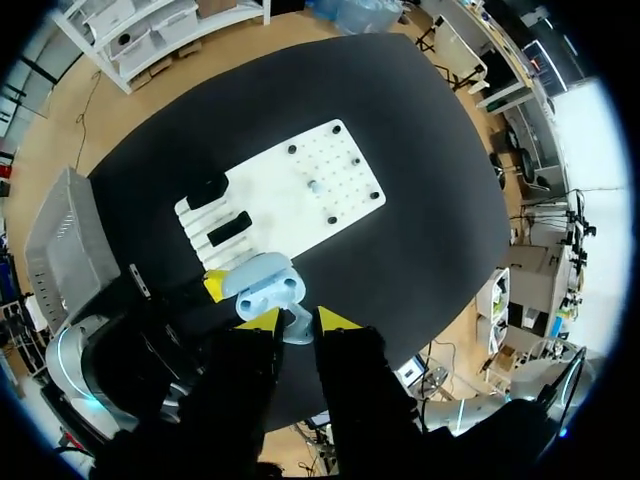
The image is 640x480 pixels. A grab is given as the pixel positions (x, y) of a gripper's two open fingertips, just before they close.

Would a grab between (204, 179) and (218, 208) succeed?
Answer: Yes

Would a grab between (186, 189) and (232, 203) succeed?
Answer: Yes

